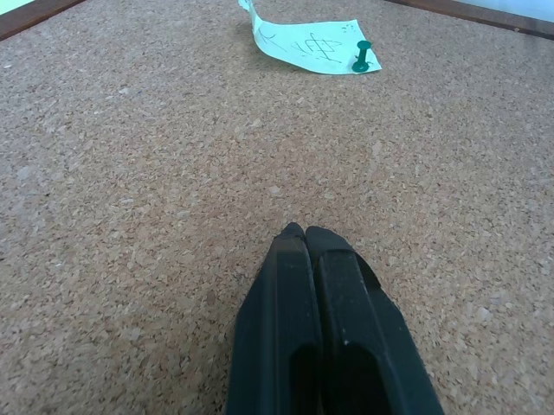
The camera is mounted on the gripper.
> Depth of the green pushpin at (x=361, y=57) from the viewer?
I'd estimate 165mm.
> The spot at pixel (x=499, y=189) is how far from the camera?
Somewhere near 126mm.
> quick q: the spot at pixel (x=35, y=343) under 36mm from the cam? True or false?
False.
